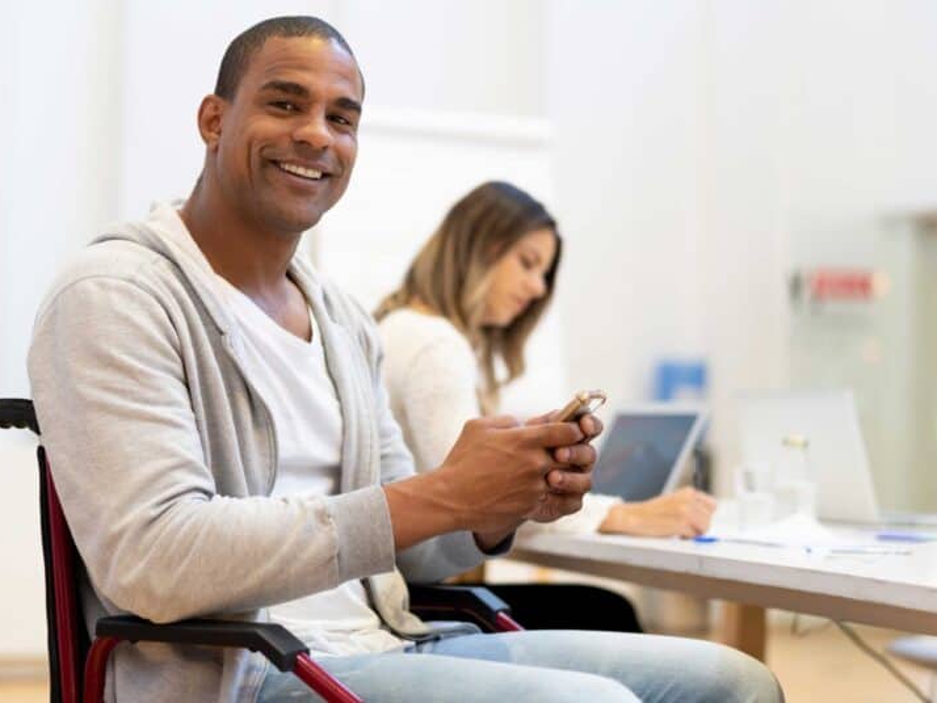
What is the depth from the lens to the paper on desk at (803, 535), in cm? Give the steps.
Opposite edges: (712, 529), (909, 547)
Actual size across the line of sight: about 30.6 cm
Apparent size = sqrt((909 - 712)^2 + (547 - 529)^2) = 198 px
Focal length: about 1470 px
Distance = focal length * actual size / apparent size = 1470 * 30.6 / 198 = 227.2 cm
